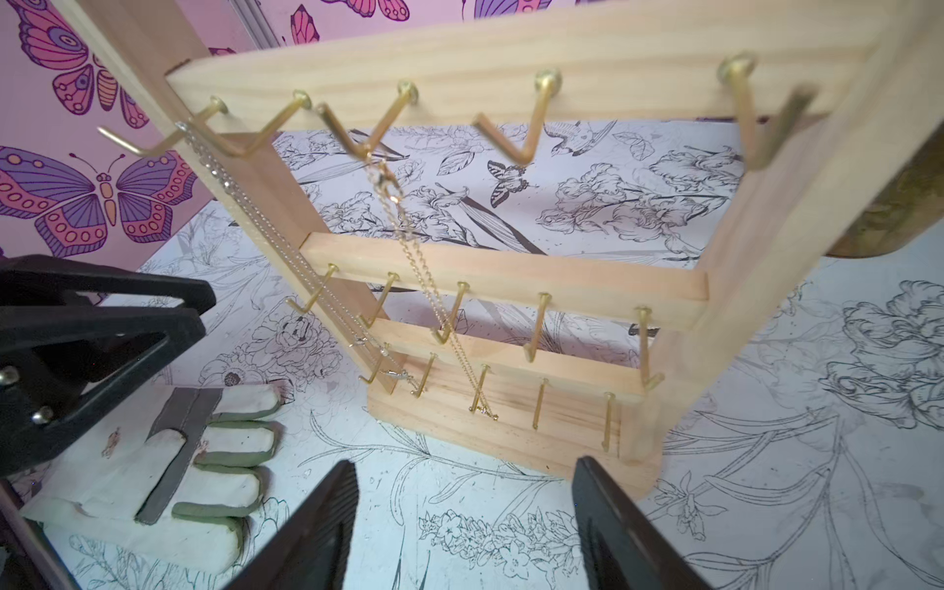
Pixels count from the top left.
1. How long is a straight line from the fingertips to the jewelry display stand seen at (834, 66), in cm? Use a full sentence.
The straight-line distance between the gripper tips and the jewelry display stand seen at (834, 66) is 12.3 centimetres.
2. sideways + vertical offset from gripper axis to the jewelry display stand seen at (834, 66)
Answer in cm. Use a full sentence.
It's 7.5 centimetres to the right and 9.6 centimetres up in the gripper's frame.
